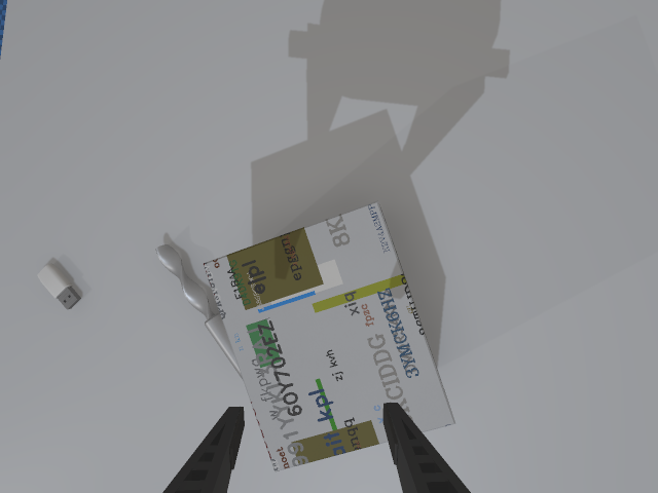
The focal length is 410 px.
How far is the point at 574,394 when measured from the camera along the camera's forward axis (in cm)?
26.3

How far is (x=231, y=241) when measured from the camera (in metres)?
0.29

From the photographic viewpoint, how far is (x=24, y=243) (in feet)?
1.04

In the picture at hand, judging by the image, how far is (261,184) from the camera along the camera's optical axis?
28.7cm

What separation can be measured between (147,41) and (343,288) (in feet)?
0.77

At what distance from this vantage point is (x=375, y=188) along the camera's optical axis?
27.6cm

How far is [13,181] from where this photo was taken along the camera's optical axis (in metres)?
0.32

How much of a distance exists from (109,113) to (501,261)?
0.961ft

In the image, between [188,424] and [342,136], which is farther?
[188,424]

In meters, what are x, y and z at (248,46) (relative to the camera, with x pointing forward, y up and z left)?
(0.284, 0.137, 0.055)

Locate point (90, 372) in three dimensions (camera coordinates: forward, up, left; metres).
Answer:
(0.312, -0.095, 0.180)

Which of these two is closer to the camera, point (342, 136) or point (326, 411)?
point (326, 411)

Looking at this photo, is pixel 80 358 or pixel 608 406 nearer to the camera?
pixel 608 406

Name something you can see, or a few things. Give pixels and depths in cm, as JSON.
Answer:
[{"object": "plug", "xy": [59, 286], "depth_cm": 30.5}, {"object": "box", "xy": [327, 337], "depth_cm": 20.4}]

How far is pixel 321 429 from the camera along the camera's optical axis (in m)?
0.21

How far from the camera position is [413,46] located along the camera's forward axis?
26.8cm

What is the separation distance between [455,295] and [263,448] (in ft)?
0.57

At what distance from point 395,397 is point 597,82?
0.23 meters
